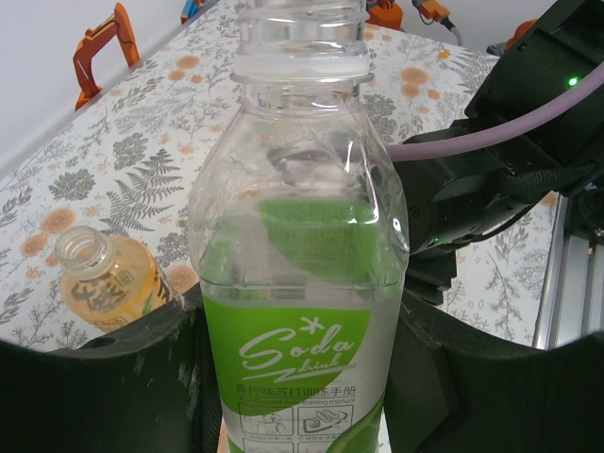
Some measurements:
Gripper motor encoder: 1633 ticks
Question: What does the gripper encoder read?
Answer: 1633 ticks

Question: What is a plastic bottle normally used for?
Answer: It is used for holding and carrying drinks.

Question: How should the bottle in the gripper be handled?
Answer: Grip it gently around the body and keep it upright, as its thin plastic can dent.

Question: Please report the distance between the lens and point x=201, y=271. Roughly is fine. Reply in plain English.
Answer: About 9 cm from the camera.

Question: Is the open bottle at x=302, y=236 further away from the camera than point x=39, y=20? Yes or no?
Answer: No.

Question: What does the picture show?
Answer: A gripper holds a clear plastic bottle with a green label above a floral-patterned surface, with a smaller bottle and a black robot arm nearby.

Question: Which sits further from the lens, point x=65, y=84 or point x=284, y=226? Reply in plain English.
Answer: The more distant is point x=65, y=84.

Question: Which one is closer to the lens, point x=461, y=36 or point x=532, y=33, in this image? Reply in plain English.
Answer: It looks like point x=532, y=33 is nearer.

